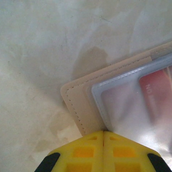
The TCP must translate sideways to align with the card holder seen at <74, 102>, by 1.8 centimetres left.
